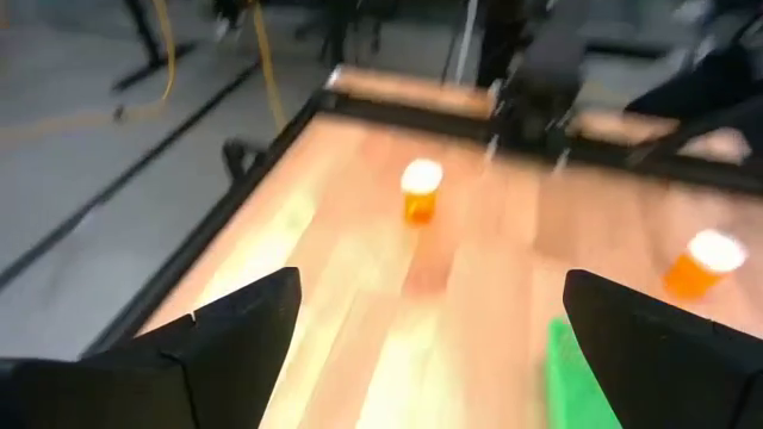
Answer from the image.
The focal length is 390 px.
Compared with the spot now at the image centre, does the green basket at (578, 405) slip out of the picture earlier or later when the camera turns right?
Later

To push the green basket at (578, 405) aside, should the gripper travel along the right or left part of the frame?
Right

